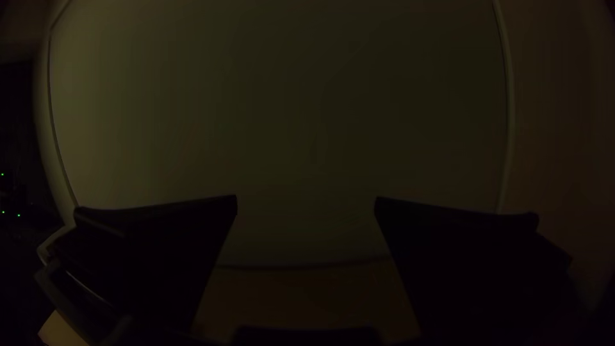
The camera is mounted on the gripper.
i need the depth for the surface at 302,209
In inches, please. 19.7
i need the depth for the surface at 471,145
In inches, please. 17.0
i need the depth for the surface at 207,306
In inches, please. 15.6
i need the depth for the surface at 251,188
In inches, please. 19.6
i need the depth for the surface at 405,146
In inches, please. 17.6
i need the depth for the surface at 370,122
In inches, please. 17.4
